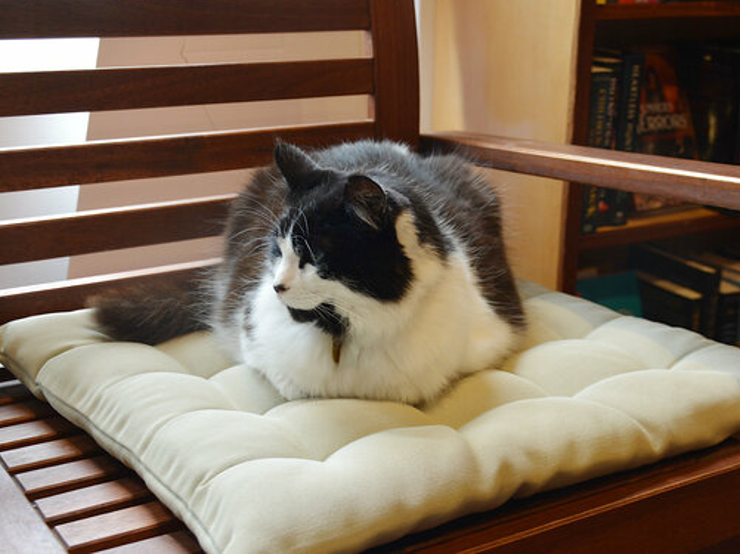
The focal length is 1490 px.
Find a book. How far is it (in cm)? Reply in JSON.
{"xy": [603, 141], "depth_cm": 197.0}
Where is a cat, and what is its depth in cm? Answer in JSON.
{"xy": [350, 277], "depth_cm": 133.9}
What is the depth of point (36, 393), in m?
1.493
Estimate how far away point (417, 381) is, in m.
1.417
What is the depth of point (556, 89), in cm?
186.6
